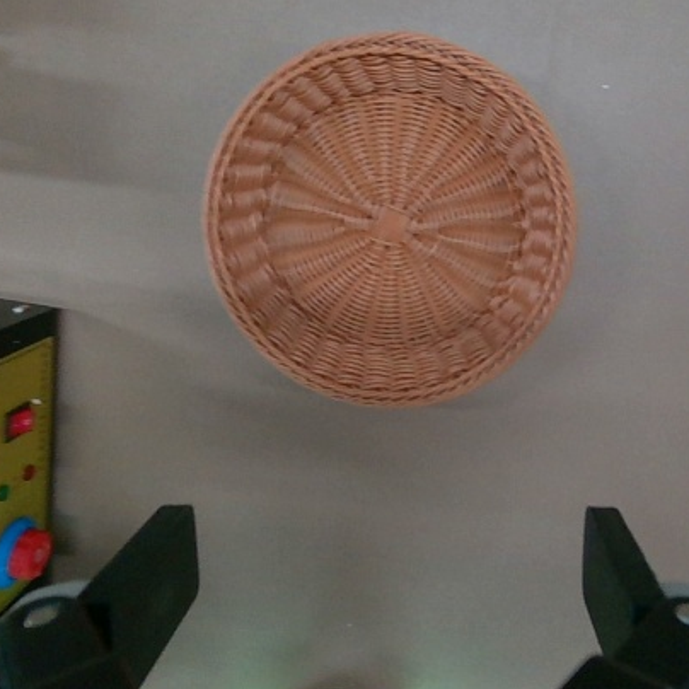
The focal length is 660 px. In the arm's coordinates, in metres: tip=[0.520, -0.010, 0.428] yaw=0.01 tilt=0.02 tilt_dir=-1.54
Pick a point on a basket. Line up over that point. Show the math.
Basket: at (393, 212)
Where the gripper would land: (427, 279)
Gap right in the image ~ -0.027 m
Gap up in the image ~ 0.058 m
Image right, in the arm's axes = (cos(yaw), sin(yaw)) = (cos(0.01), sin(0.01)) = (1.000, 0.010)
Image up, in the arm's axes = (-sin(yaw), cos(yaw)) = (-0.010, 1.000)
Move = gap right * image right + gap up * image up = -0.027 * (1.000, 0.010) + 0.058 * (-0.010, 1.000) = (-0.028, 0.058) m
Goal = tip + move = (0.520, -0.010) + (-0.028, 0.058) = (0.492, 0.048) m
Distance to move = sqrt((-0.028)**2 + 0.058**2) = 0.064 m
Lined up already (within 0.02 m)? 0.064 >= 0.02, so no
